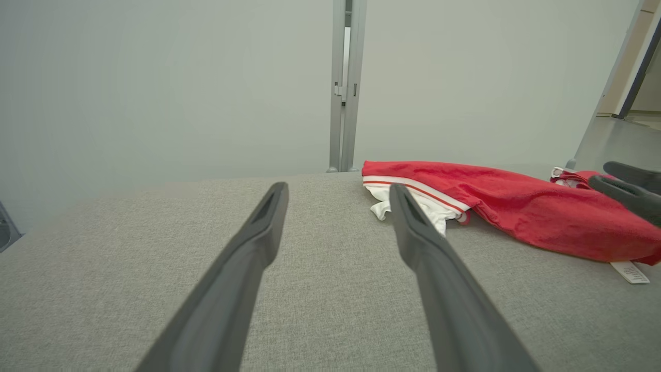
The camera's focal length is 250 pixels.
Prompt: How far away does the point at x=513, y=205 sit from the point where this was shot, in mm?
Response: Around 314 mm.

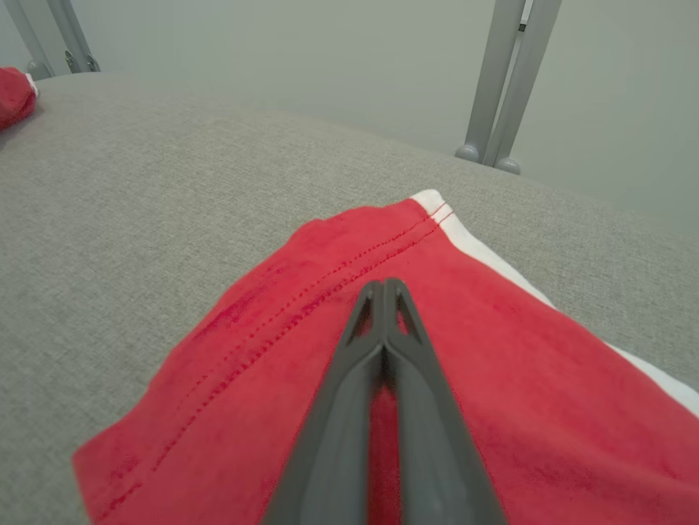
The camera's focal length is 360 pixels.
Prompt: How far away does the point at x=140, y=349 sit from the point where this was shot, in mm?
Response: Around 156 mm.

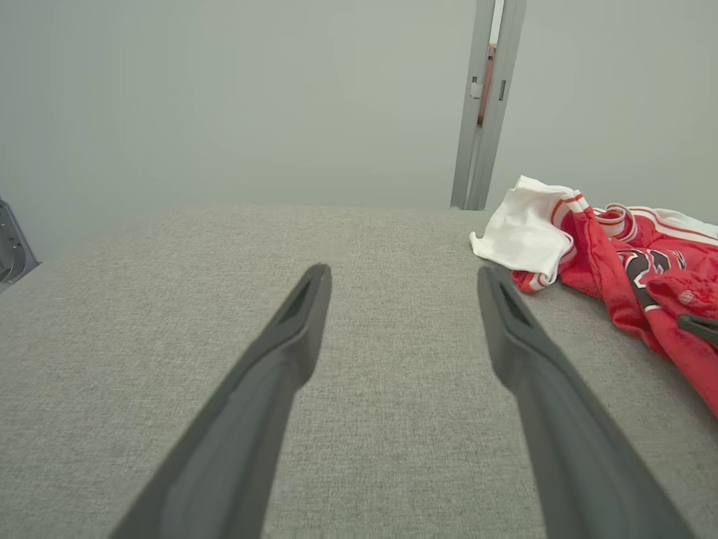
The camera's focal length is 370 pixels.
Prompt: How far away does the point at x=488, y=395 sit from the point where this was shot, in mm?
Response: Around 224 mm.

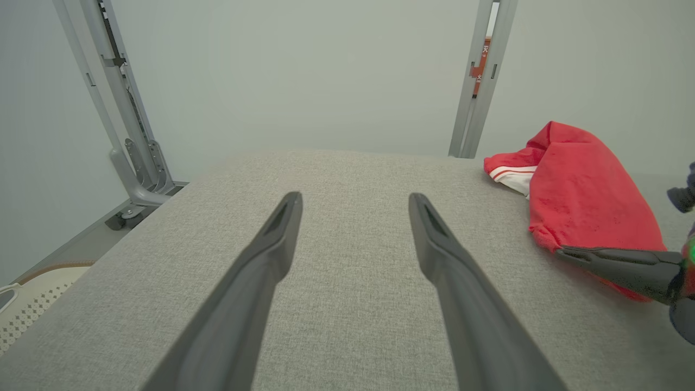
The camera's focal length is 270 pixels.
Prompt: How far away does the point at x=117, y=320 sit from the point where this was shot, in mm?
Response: Around 215 mm.

